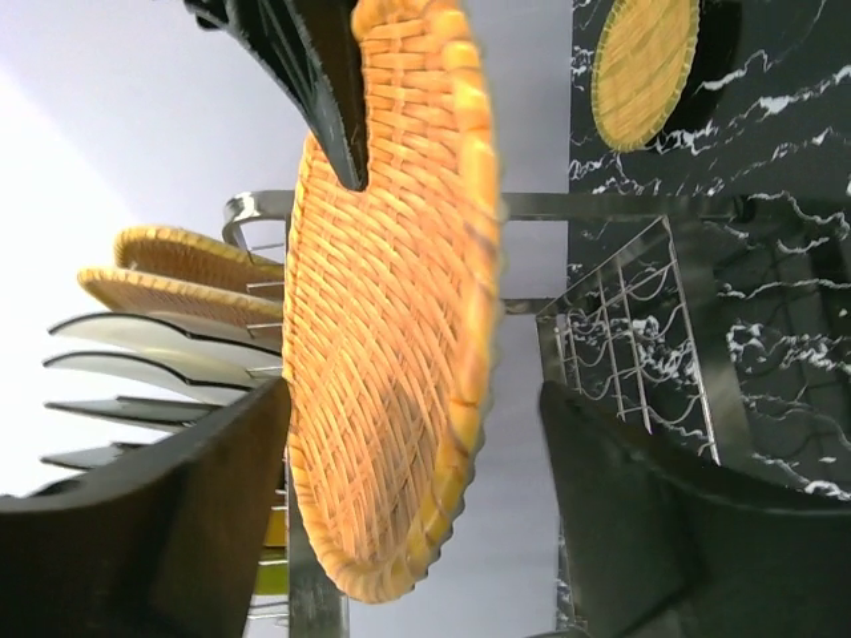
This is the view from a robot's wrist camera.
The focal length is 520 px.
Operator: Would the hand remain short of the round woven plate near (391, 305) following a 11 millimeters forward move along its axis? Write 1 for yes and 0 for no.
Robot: 1
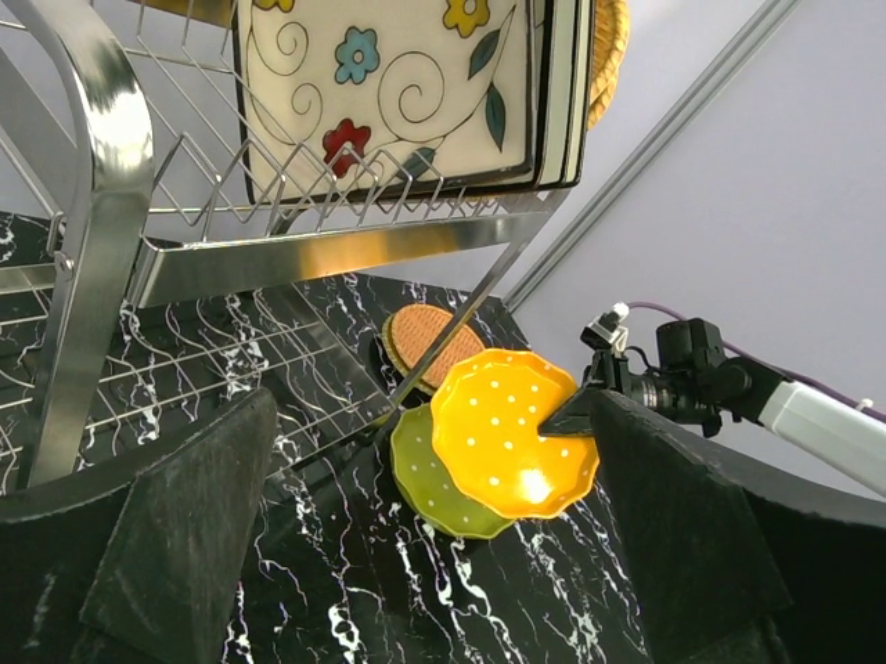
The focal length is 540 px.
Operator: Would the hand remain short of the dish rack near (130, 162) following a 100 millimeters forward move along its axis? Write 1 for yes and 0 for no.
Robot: 0
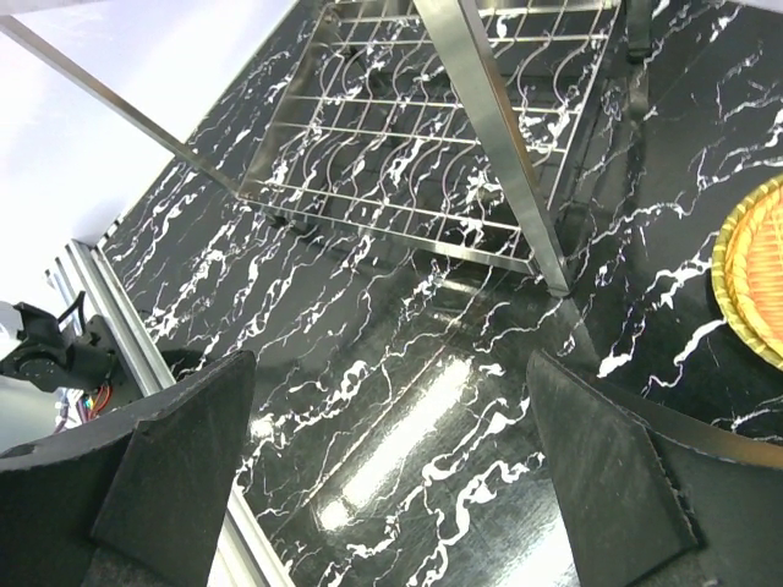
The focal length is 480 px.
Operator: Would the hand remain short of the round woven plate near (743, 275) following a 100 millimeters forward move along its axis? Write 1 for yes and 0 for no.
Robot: 1
